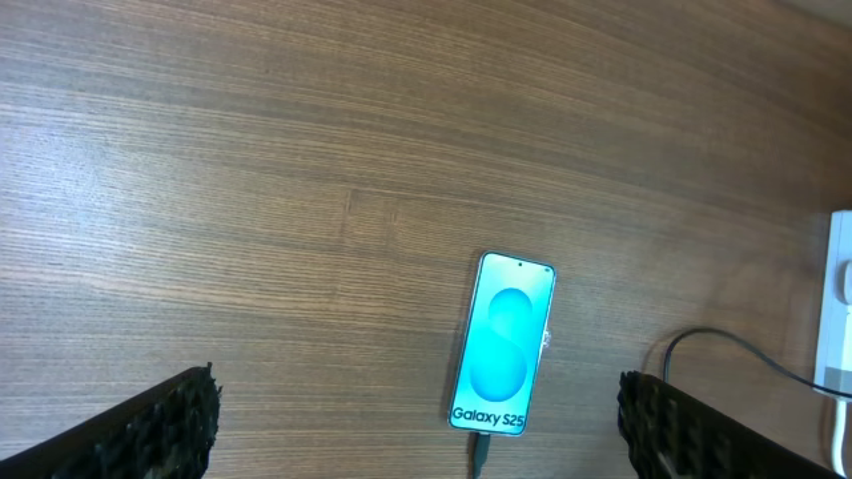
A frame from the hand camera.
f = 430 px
Determine the length of the phone.
Options: 0.295 meters | 0.145 meters
=> 0.145 meters
